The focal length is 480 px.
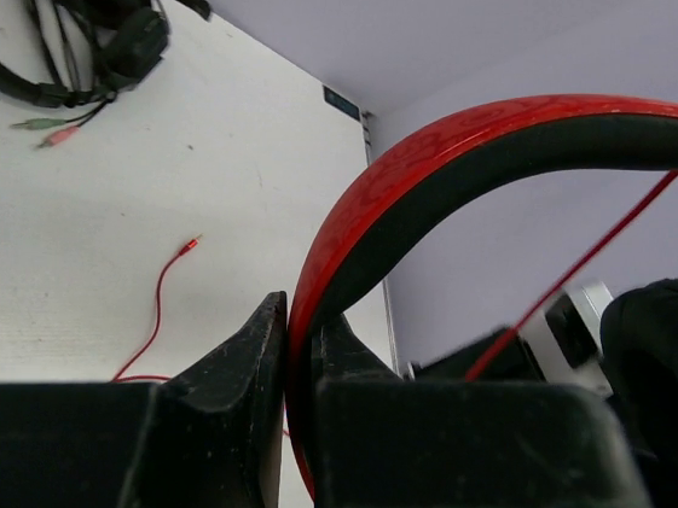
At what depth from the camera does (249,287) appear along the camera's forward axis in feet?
1.904

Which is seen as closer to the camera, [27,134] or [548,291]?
[27,134]

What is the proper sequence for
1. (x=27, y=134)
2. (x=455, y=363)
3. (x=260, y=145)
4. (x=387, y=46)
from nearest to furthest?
(x=455, y=363)
(x=27, y=134)
(x=260, y=145)
(x=387, y=46)

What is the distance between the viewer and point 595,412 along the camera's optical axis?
35 mm

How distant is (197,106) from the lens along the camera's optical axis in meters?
0.578

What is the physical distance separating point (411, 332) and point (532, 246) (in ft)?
0.831

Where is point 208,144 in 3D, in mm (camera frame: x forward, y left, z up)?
(579, 161, 136)

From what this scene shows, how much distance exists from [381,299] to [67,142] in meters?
0.533

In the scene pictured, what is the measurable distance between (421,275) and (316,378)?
795 mm

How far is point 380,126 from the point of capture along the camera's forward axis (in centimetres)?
96.0

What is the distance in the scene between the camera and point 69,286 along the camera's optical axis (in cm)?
40.9

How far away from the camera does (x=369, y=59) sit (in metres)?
0.788

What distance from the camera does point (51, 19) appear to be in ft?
1.452

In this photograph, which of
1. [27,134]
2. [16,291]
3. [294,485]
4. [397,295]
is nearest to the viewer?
[16,291]

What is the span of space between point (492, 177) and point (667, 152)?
40 mm

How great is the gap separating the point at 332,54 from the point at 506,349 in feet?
2.032

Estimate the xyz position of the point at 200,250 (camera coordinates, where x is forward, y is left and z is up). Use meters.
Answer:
(0.533, 0.158, 0.004)

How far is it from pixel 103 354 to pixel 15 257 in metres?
0.111

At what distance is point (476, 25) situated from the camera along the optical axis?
73.8 cm

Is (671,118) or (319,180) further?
(319,180)

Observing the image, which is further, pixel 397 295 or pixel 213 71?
pixel 397 295

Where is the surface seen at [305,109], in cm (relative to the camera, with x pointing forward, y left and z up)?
(76.1, 5.5, 23.4)

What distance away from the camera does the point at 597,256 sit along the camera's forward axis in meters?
0.701
